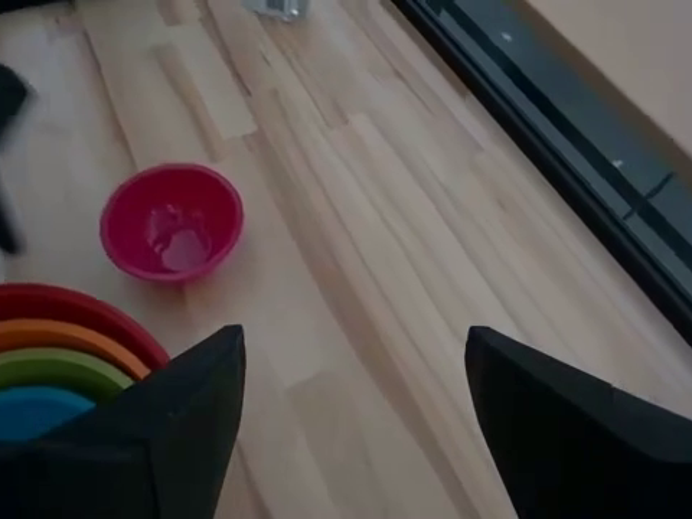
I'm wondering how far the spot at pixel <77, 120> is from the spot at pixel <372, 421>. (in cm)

43 centimetres

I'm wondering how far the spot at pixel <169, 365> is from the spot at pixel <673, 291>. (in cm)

47 centimetres

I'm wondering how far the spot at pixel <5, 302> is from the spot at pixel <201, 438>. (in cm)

27 centimetres

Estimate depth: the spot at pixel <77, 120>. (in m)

0.48 metres

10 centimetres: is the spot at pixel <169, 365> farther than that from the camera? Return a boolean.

false

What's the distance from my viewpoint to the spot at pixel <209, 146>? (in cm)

49 centimetres

